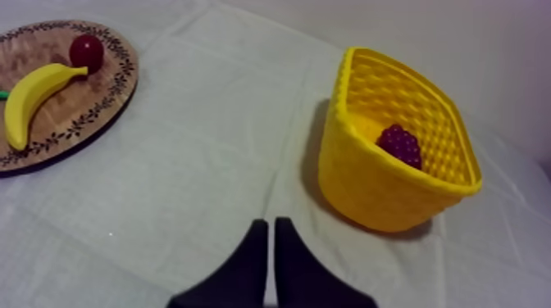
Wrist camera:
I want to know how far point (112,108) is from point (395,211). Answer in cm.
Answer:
32.2 cm
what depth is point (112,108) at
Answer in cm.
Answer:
31.9 cm
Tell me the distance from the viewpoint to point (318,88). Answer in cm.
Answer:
49.0 cm
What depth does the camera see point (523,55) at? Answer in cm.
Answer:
51.8 cm
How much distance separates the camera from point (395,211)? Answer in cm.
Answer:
29.8 cm
